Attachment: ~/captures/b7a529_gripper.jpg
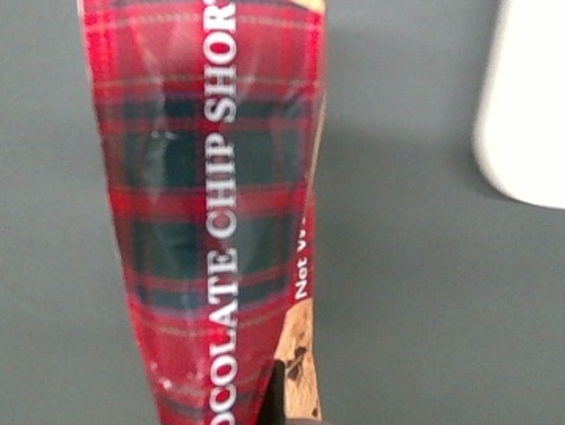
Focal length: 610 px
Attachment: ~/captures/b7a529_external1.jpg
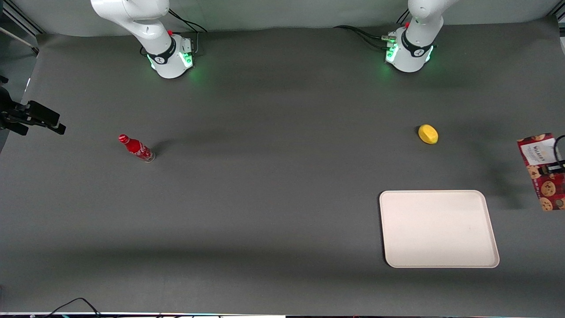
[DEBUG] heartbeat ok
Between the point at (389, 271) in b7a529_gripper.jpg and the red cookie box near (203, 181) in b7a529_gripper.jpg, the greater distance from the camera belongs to the point at (389, 271) in b7a529_gripper.jpg.
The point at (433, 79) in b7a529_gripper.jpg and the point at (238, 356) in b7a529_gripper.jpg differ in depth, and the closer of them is the point at (238, 356) in b7a529_gripper.jpg.
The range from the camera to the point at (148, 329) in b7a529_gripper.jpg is 3.2 inches.
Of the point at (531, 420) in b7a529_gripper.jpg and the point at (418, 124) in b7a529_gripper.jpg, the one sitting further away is the point at (531, 420) in b7a529_gripper.jpg.
